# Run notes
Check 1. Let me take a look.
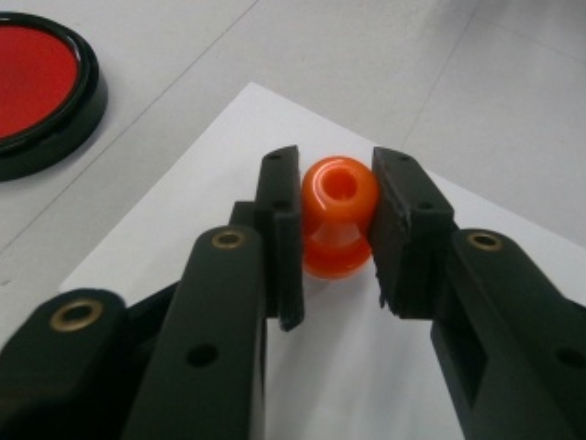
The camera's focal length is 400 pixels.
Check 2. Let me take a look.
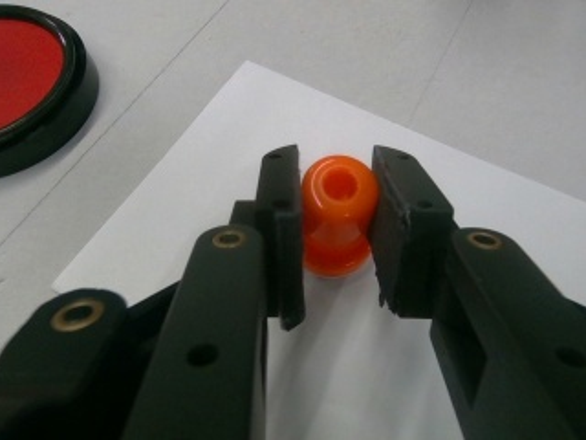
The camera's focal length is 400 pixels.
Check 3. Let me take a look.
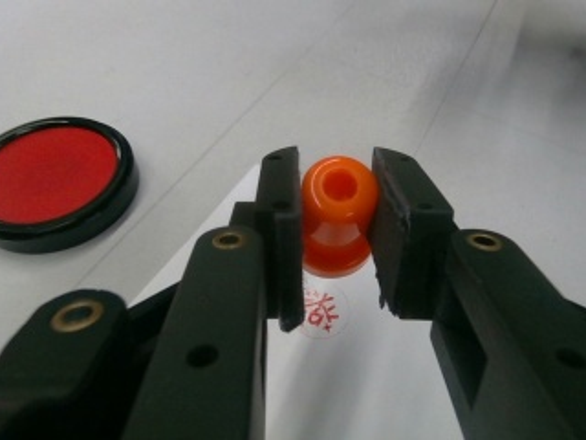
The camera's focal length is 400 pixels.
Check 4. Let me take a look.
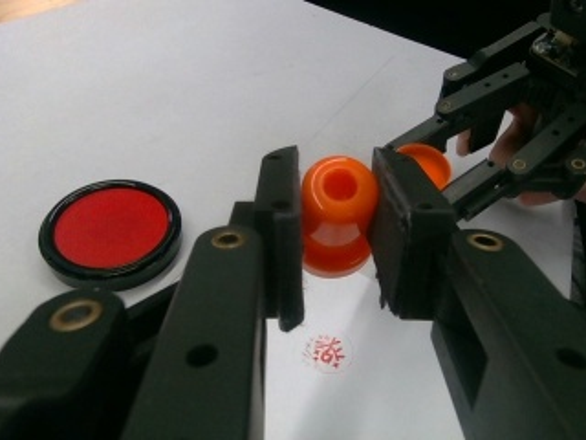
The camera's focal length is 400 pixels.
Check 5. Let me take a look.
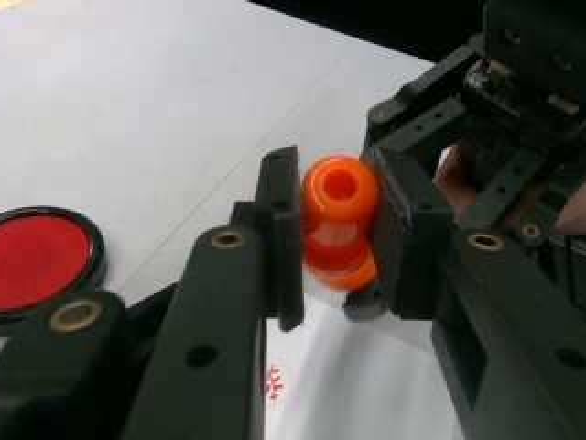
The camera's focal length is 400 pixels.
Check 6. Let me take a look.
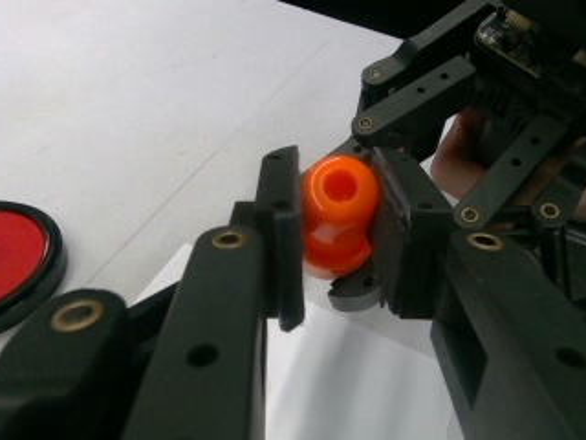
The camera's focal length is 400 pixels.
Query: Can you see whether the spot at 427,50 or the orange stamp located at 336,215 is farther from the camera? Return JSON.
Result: {"value": "spot at 427,50"}
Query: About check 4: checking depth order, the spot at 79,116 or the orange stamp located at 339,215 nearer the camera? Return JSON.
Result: {"value": "orange stamp located at 339,215"}
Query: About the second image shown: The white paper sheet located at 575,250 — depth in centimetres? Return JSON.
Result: {"value_cm": 11.4}
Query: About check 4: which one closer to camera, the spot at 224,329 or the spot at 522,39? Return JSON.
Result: {"value": "spot at 224,329"}
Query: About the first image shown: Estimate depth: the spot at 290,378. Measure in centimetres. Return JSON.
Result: {"value_cm": 10.9}
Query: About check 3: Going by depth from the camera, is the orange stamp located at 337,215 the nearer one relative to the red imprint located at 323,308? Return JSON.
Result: {"value": true}
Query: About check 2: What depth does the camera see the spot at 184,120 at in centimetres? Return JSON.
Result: {"value_cm": 13.9}
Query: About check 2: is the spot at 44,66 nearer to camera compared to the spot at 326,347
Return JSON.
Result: {"value": false}
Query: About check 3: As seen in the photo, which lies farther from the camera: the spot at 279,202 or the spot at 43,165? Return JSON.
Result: {"value": "spot at 43,165"}
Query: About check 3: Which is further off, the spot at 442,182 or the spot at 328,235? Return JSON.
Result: {"value": "spot at 442,182"}
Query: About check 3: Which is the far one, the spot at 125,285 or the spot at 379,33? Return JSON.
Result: {"value": "spot at 379,33"}
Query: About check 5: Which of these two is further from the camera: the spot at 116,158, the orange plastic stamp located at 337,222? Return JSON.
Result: {"value": "spot at 116,158"}
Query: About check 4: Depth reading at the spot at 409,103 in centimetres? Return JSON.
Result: {"value_cm": 36.4}
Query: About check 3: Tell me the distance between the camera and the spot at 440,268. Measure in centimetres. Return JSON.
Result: {"value_cm": 7.7}
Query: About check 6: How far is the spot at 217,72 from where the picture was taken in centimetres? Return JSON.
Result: {"value_cm": 33.2}
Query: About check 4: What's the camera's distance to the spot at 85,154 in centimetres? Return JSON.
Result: {"value_cm": 26.0}
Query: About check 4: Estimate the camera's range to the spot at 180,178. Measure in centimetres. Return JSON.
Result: {"value_cm": 25.7}
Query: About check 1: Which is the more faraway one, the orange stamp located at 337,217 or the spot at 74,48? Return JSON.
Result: {"value": "spot at 74,48"}
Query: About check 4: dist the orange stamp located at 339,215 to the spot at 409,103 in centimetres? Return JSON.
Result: {"value_cm": 30.4}
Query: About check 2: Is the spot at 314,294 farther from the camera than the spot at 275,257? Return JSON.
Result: {"value": true}
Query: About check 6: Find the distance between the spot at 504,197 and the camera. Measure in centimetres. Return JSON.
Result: {"value_cm": 11.2}
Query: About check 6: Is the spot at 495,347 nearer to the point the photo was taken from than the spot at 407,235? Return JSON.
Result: {"value": true}
